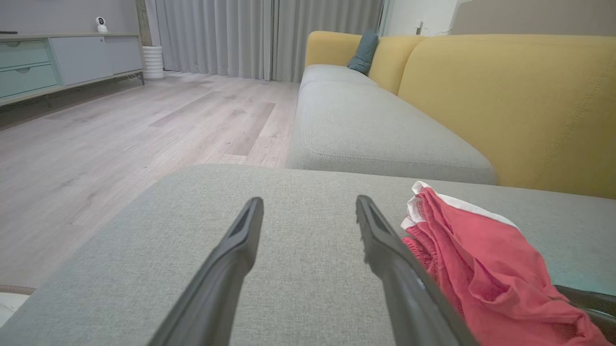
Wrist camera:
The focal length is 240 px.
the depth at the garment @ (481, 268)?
177mm
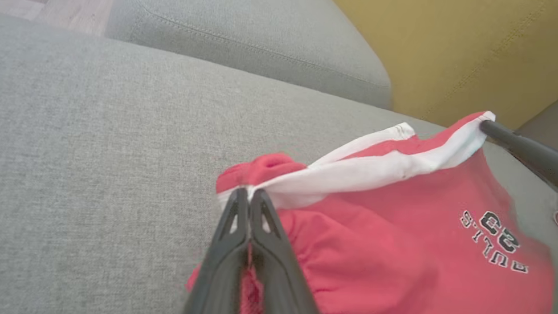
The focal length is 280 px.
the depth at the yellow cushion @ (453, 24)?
591mm
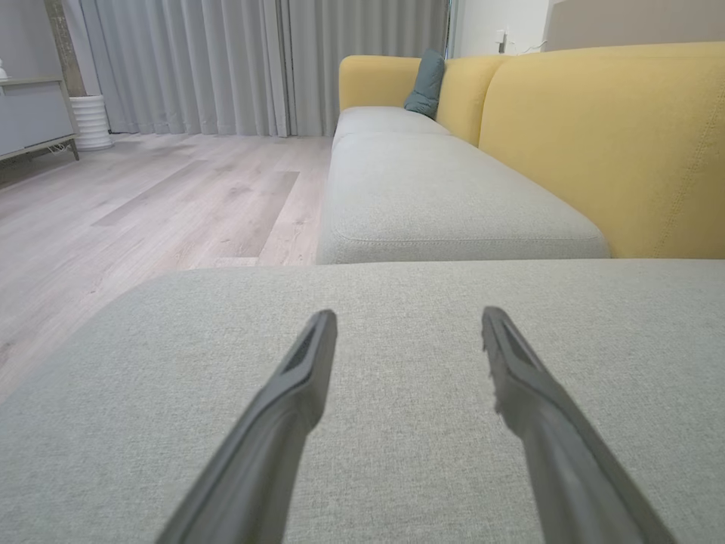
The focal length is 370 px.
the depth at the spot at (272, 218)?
1665mm
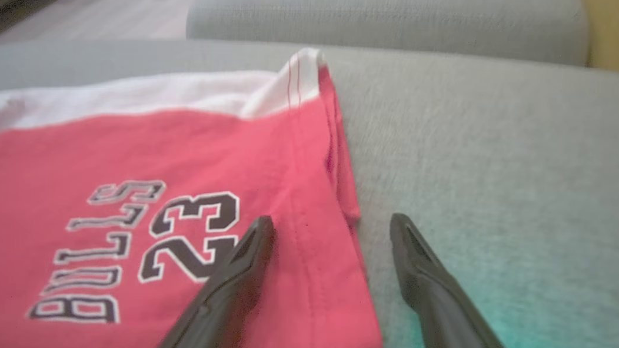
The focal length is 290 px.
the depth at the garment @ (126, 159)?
129mm
